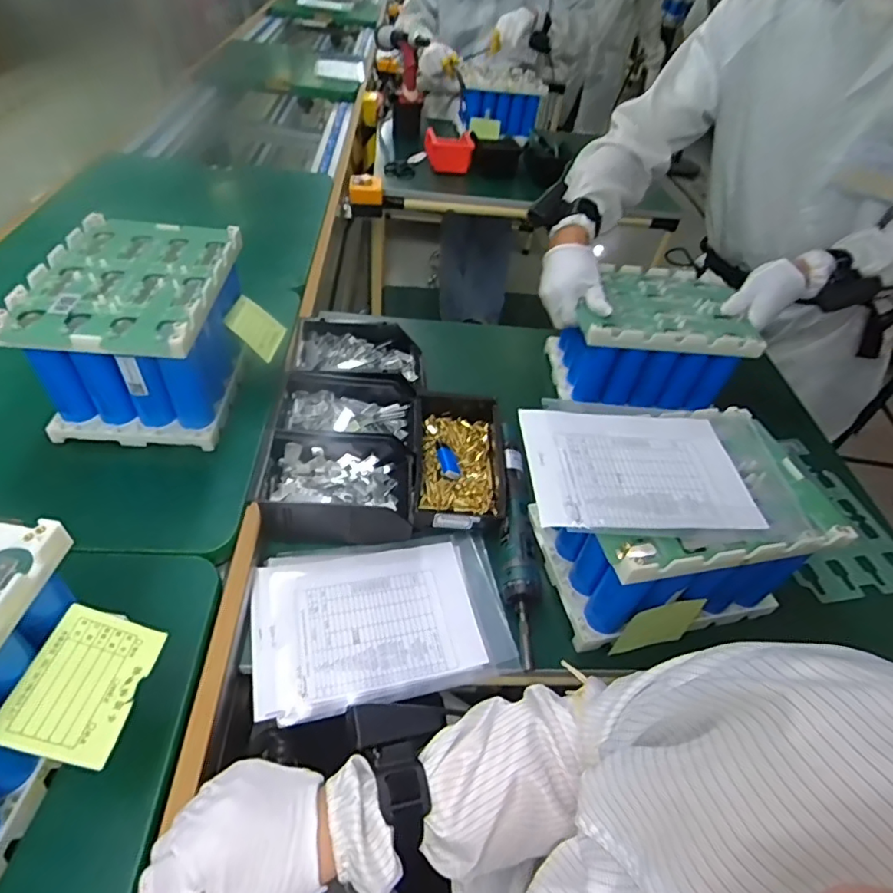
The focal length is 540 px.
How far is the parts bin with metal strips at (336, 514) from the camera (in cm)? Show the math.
Endpoints: (262, 488), (412, 488)
Actual span ≈ 17.0 cm
Span in the image = 412 - 262 = 150 px
Depth = focal length * actual span / span in the image = 540 * 17.0 / 150 = 61.2 cm
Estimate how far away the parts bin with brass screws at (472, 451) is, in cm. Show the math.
Endpoints: (466, 396), (460, 528)
Actual span ≈ 16.2 cm
Span in the image = sqrt((466 - 460)^2 + (528 - 396)^2) = 132 px
Depth = focal length * actual span / span in the image = 540 * 16.2 / 132 = 66.3 cm
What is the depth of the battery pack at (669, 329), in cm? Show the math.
Endpoints: (557, 335), (765, 347)
Actual span ≈ 30.6 cm
Span in the image = sqrt((765 - 557)^2 + (347 - 335)^2) = 208 px
Depth = focal length * actual span / span in the image = 540 * 30.6 / 208 = 79.4 cm
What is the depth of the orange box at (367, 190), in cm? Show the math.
Endpoints: (348, 190), (383, 190)
Actual span ≈ 7.9 cm
Span in the image = 383 - 348 = 35 px
Depth = focal length * actual span / span in the image = 540 * 7.9 / 35 = 121.9 cm
